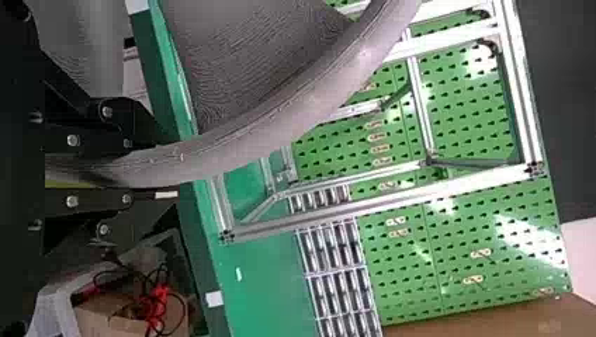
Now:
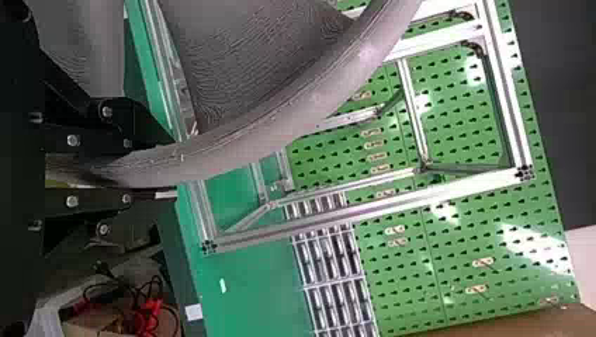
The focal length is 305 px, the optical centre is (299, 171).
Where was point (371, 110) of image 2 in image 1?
[375, 102]
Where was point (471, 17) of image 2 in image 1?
[488, 15]
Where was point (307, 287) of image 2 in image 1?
[310, 275]
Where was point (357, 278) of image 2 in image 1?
[359, 268]
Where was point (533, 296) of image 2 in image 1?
[528, 287]
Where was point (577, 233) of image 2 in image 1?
[573, 226]
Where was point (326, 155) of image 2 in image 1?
[330, 146]
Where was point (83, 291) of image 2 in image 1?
[93, 277]
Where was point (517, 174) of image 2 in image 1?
[527, 170]
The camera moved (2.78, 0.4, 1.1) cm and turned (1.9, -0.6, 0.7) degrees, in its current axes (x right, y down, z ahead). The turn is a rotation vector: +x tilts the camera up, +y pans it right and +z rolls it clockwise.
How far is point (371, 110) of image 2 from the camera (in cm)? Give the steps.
Match in image 1: (375, 102)
Lens distortion: small
Without the rotation = (375, 102) rotated by (-1.9, 0.6, -0.7) degrees = (377, 111)
Shift in x = 377 − 371 = 6 px, too small to triangulate
Depth by eye ≈ 117.0 cm
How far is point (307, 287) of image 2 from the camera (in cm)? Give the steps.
Match in image 1: (310, 275)
Lens distortion: small
Without the rotation = (310, 275) rotated by (-1.9, 0.6, -0.7) degrees = (315, 286)
Shift in x = 315 − 307 = 8 px, too small to triangulate
Depth by eye ≈ 108.4 cm
